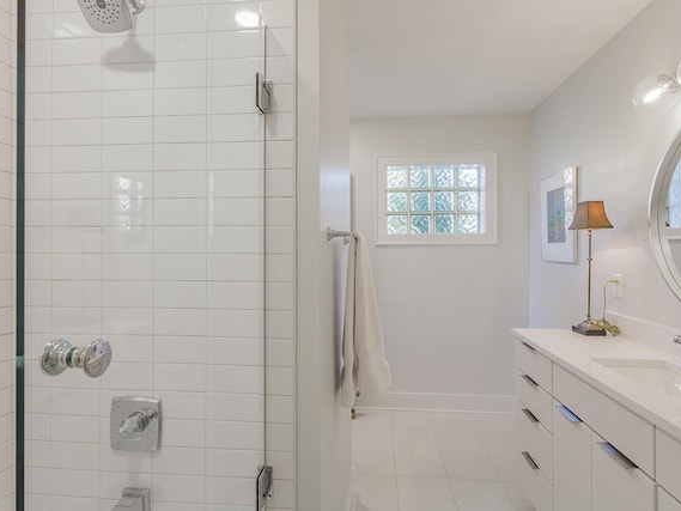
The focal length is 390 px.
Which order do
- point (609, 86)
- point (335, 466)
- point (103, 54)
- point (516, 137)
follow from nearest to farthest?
point (103, 54) < point (335, 466) < point (609, 86) < point (516, 137)

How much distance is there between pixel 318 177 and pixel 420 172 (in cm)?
236

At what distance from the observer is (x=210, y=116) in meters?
1.08

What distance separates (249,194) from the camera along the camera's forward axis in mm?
1106

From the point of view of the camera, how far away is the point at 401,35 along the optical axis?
2.09m

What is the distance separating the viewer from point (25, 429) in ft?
2.91

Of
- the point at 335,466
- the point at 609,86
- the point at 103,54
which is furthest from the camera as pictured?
the point at 609,86

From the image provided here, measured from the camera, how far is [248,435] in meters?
1.11

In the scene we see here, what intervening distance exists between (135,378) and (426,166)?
110 inches

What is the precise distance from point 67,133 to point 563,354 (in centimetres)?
185

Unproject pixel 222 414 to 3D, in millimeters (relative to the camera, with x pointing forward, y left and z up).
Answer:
(1100, 334, -448)

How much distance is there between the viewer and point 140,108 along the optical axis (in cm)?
103

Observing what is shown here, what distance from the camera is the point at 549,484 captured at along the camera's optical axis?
169cm

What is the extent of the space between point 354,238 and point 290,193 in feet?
1.87

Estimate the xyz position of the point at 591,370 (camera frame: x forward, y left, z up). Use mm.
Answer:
(1405, -880, -403)

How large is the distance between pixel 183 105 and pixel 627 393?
4.96 ft

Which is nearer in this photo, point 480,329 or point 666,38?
point 666,38

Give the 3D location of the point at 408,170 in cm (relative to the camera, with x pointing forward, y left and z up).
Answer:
(332, -57, 71)

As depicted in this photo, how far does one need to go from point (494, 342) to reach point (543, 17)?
2.26 metres

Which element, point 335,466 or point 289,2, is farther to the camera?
point 335,466

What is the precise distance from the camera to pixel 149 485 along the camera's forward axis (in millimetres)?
1055

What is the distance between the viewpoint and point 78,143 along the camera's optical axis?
98cm

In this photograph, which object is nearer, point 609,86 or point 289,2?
point 289,2
